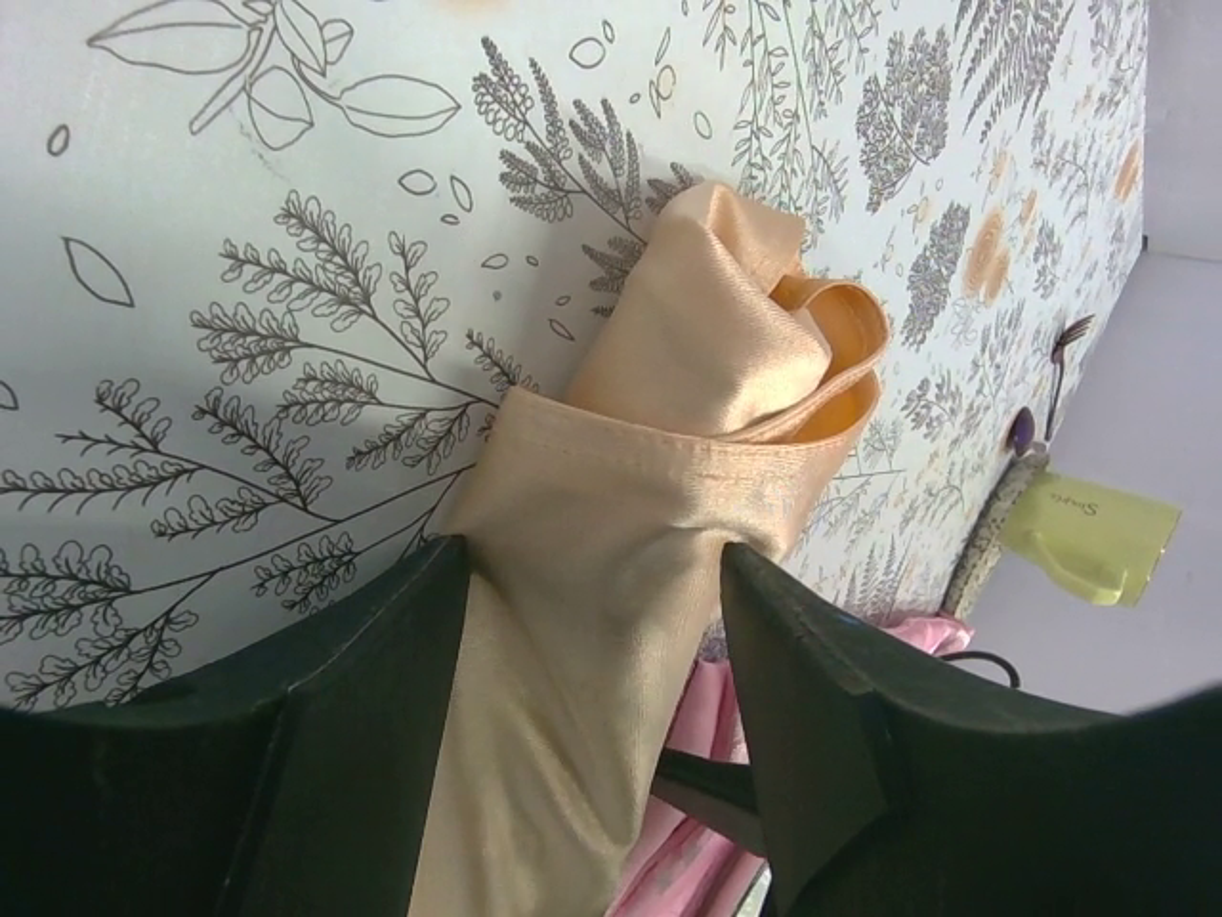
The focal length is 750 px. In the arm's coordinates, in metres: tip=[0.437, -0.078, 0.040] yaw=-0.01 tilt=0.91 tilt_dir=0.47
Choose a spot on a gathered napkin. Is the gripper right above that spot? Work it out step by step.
Gathered napkin: pixel (722, 392)
Going straight down, the gripper lands at: (589, 556)
Error right in the image ≈ 0.024 m
Error up in the image ≈ 0.031 m
Image right, in the arm's axes = (cos(yaw), sin(yaw)) = (cos(-0.01), sin(-0.01)) = (1.000, -0.010)
Image up, in the arm's axes = (-sin(yaw), cos(yaw)) = (0.010, 1.000)
Move = error right * image right + error up * image up = 0.024 * (1.000, -0.010) + 0.031 * (0.010, 1.000) = (0.024, 0.031) m
Goal = tip + move = (0.437, -0.078) + (0.024, 0.031) = (0.461, -0.047) m
Length of the move = sqrt(0.024^2 + 0.031^2) = 0.039 m
Lined up (within 0.02 m)? 0.039 >= 0.02, so no
